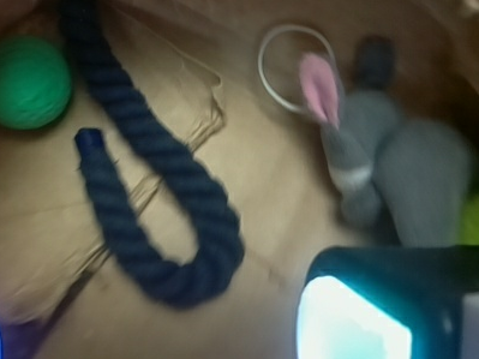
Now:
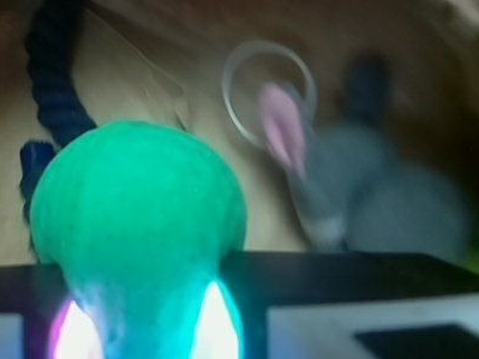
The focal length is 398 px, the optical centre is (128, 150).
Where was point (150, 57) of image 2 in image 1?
[178, 48]
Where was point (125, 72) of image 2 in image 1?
[157, 64]
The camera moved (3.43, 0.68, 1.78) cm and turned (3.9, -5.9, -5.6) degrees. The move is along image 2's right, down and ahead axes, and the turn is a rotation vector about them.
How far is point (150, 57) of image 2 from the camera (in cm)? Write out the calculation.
Same point in image 1: (178, 48)
Lens distortion: small
Without the rotation = (178, 48) rotated by (-3.9, 5.9, 5.6) degrees = (228, 82)
Shift in x = 228 − 150 = 78 px
Pixels from centre = 228 − 128 = 100 px
Depth = (focal length × move right − pixels from centre × move ahead) ÷ shift = (398 × 3.43 − 100 × 1.78) ÷ 78 = (1365.14 − 178) ÷ 78 = 1187.14 ÷ 78 = 15.2 cm
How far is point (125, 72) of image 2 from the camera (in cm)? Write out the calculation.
Same point in image 1: (157, 64)
Lens distortion: small
Without the rotation = (157, 64) rotated by (-3.9, 5.9, 5.6) degrees = (205, 96)
Shift in x = 205 − 125 = 80 px
Pixels from centre = 205 − 128 = 77 px
Depth = (focal length × move right − pixels from centre × move ahead) ÷ shift = (398 × 3.43 − 77 × 1.78) ÷ 80 = (1365.14 − 137.06) ÷ 80 = 1228.08 ÷ 80 = 15.4 cm
